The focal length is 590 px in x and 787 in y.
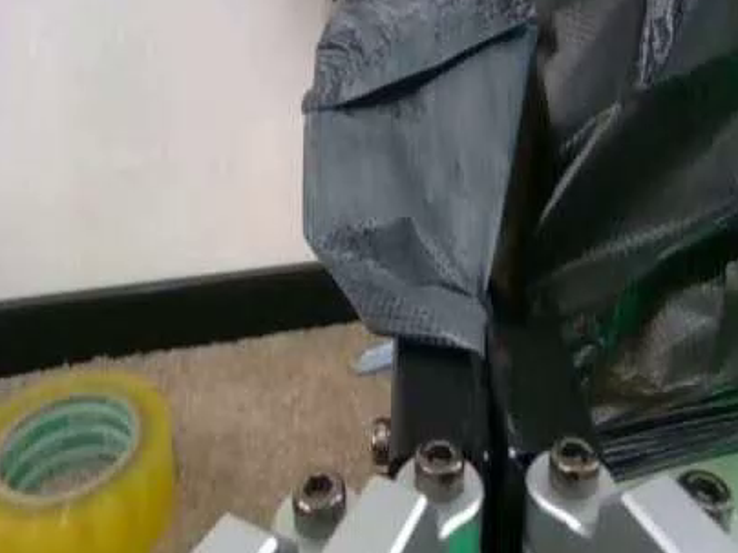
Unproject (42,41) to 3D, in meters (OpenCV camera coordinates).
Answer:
(-0.223, -0.121, 0.431)

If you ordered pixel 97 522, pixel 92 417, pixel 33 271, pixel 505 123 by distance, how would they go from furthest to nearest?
1. pixel 33 271
2. pixel 92 417
3. pixel 97 522
4. pixel 505 123

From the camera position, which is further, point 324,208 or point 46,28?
point 46,28

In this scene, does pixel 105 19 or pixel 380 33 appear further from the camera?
pixel 105 19

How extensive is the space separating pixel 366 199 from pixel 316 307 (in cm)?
43.8

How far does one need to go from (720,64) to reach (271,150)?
1.353ft

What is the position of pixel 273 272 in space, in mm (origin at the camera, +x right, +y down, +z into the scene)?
(-82, -1, 533)

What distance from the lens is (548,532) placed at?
0.270 ft

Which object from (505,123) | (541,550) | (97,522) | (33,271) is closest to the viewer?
(541,550)

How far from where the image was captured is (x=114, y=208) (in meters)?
0.480

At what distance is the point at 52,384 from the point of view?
416 millimetres

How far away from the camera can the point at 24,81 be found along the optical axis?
43.6 centimetres

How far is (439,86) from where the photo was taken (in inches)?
4.57

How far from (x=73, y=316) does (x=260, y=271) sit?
0.149 meters

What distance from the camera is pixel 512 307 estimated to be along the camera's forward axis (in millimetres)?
118

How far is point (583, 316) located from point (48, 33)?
42.7 centimetres

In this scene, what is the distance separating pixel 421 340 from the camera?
114mm

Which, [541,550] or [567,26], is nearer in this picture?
[541,550]

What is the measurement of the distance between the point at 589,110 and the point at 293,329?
452 mm

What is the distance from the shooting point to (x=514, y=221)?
11.7cm

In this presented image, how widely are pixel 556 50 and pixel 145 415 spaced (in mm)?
351

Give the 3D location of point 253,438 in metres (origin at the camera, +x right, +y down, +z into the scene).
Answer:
(-0.085, 0.093, 0.450)

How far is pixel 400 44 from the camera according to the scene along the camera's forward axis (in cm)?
11.7
